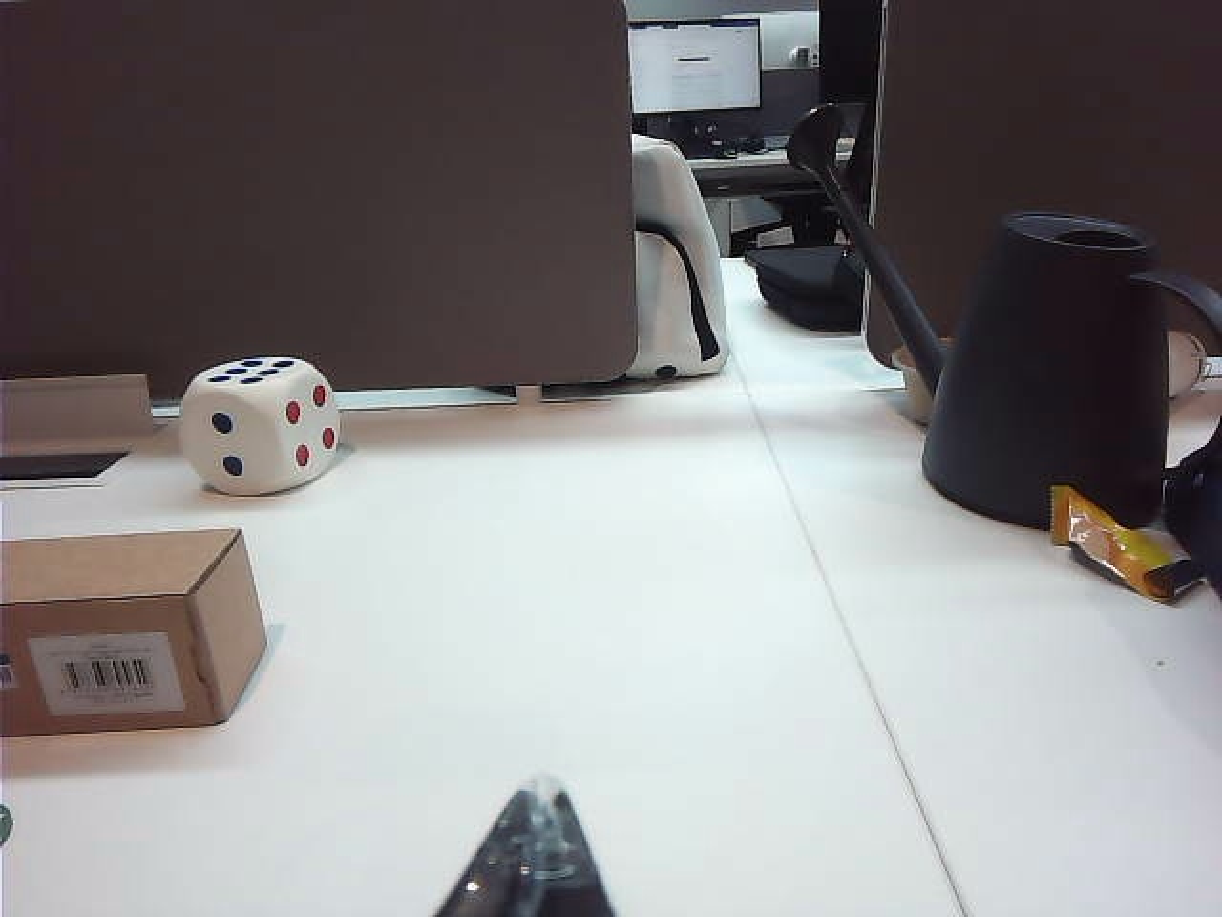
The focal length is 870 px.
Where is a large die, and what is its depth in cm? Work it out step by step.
Location: (260, 415)
Endpoints: (259, 358), (259, 493)
Apparent size = 493 − 358 = 135 px
Actual size ≈ 10.2 cm
Depth = focal length × actual size / apparent size = 870 × 10.2 / 135 = 65.7 cm
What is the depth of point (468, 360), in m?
0.77
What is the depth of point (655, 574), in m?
0.50
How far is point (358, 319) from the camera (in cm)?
75.8
